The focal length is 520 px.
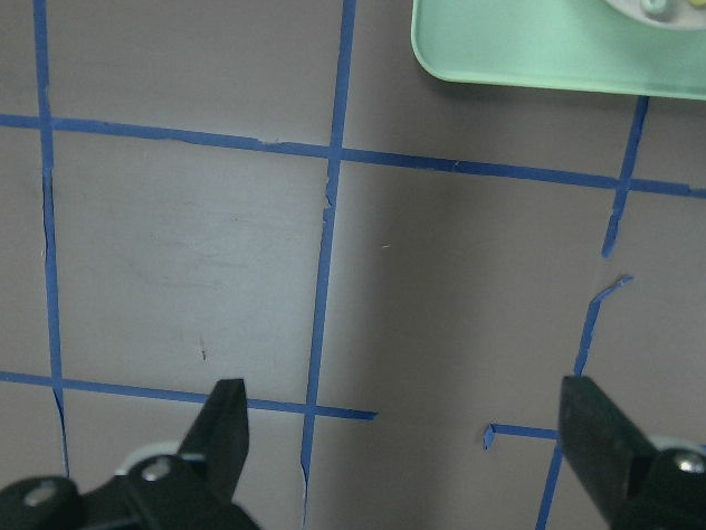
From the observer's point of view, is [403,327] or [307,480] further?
[307,480]

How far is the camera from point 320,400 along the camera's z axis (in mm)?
489

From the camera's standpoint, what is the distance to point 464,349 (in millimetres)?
470

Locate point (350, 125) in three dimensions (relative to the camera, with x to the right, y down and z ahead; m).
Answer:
(-0.002, -0.112, 0.422)

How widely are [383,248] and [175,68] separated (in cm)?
22.1

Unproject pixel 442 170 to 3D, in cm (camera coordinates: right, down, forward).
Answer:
(7.4, -7.8, 42.8)

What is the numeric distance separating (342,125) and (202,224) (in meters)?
0.145

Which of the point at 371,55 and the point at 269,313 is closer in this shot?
the point at 371,55

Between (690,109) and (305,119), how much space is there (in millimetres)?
306

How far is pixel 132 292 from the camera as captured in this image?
0.467 meters

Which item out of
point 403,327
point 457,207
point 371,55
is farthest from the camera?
point 403,327

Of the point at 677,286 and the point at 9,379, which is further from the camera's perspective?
the point at 9,379

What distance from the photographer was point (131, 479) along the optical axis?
98 mm

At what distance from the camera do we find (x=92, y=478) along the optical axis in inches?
20.60

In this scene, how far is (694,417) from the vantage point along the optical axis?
0.477 meters

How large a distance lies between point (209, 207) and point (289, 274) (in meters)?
0.088

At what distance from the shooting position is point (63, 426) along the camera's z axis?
1.670 feet

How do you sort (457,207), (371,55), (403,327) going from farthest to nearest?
1. (403,327)
2. (457,207)
3. (371,55)

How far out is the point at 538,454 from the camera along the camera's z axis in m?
0.495

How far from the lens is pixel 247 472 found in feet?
1.686

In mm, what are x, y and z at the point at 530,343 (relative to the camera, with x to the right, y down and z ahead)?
(159, 71, 465)

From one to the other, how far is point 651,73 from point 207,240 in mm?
383

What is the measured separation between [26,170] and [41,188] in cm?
1.9
